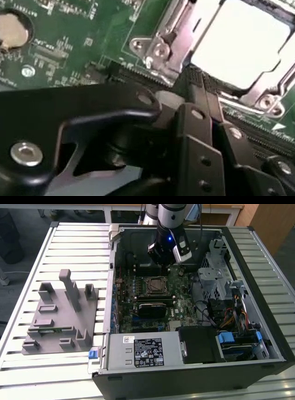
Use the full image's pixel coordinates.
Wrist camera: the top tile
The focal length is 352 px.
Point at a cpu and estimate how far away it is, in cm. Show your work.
Position in the image: (241, 41)
Endpoints: (221, 80), (263, 11)
Size in the image = √((263 - 221)² + (80 - 11)²) = 81 px
Real size ≈ 4.3 cm
Distance = focal length × real size / size in the image = 352 × 4.3 / 81 = 18.7 cm
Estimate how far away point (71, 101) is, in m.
0.094
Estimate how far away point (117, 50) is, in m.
0.199
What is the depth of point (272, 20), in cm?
17.6
